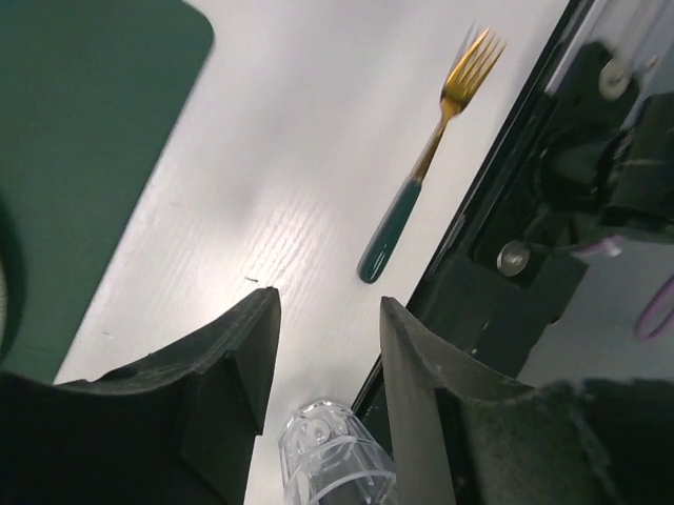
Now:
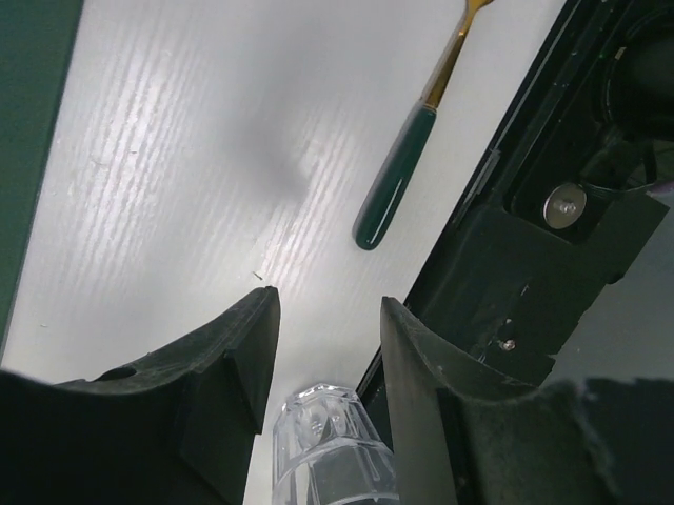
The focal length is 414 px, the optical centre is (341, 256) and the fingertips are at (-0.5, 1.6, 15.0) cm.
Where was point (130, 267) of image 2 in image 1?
[179, 288]
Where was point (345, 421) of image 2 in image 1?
[345, 428]
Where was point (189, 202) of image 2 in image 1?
[235, 237]
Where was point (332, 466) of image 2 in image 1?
[331, 460]
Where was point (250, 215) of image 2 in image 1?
[281, 250]
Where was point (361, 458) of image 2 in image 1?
[359, 451]
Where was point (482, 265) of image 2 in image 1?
[454, 302]
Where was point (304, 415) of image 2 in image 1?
[309, 427]
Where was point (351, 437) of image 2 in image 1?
[350, 435]
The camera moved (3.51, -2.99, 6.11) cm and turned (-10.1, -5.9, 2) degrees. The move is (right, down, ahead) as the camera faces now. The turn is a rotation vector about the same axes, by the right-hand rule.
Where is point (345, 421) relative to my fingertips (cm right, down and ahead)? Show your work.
Same point in image 1: (345, 428)
Lens distortion: small
Corrected for the turn = (345, 428) rotated by (10.1, 5.9, -2) degrees = (391, 347)
Disparity in y = 347 − 421 = -74 px
Pixels from centre = 347 − 256 = 91 px
Depth = (focal length × move down − pixels from centre × move ahead) / disparity = (414 × (-2.99) − 91 × 6.11) / (-74) = (-1237.86 − 556.01) / (-74) = -1793.87 / (-74) = 24.2 cm
Right of the camera = (x − centre x) × depth / focal length = (345 − 341) × 24.2 / 414 = 0.2 cm
Down from the camera = (y − centre y) × depth / focal length = (421 − 256) × 24.2 / 414 = 9.6 cm
Offset = (right, down, depth) − fingertips = (0.2, 9.6, 24.2) − (-0.5, 1.6, 15.0) = (0.7, 8.0, 9.2) cm
Is that point where the fingertips would close? no
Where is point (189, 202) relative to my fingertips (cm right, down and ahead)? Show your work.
Same point in image 1: (235, 237)
Lens distortion: small
Corrected for the turn = (235, 237) rotated by (10.1, 5.9, -2) degrees = (276, 167)
Disparity in x = 276 − 189 = 87 px
Pixels from centre = 276 − 341 = -65 px
Depth = (focal length × move right − pixels from centre × move ahead) / disparity = (414 × 3.51 − (-65) × 6.11) / 87 = (1453.14 − (-397.15)) / 87 = 1850.29 / 87 = 21.3 cm
Right of the camera = (x − centre x) × depth / focal length = (189 − 341) × 21.3 / 414 = -7.8 cm
Down from the camera = (y − centre y) × depth / focal length = (202 − 256) × 21.3 / 414 = -2.8 cm
Offset = (right, down, depth) − fingertips = (-7.8, -2.8, 21.3) − (-0.5, 1.6, 15.0) = (-7.3, -4.4, 6.3) cm
Is that point where the fingertips would close? no
